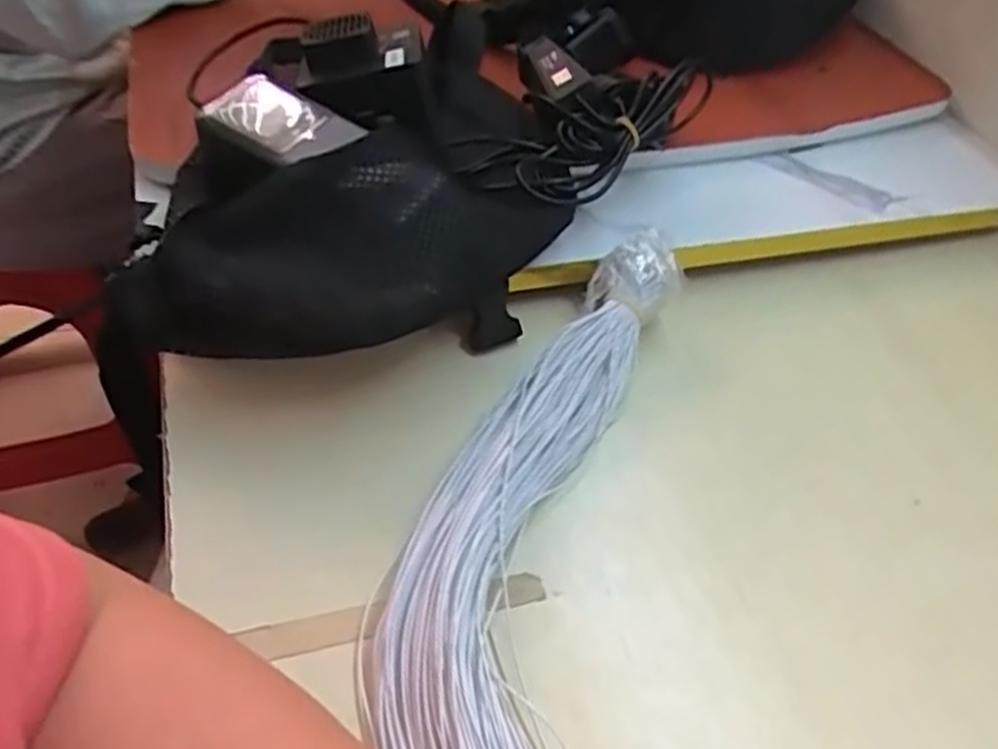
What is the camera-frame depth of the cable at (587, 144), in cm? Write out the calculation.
Edges: (461, 174), (712, 81)
True size parallel to the image plane ≈ 15.6 cm
Size in the image = √((712 − 461)² + (174 − 81)²) = 268 px
Focal length ≈ 810 px
Distance = focal length × true size / size in the image = 810 × 15.6 / 268 = 47.1 cm
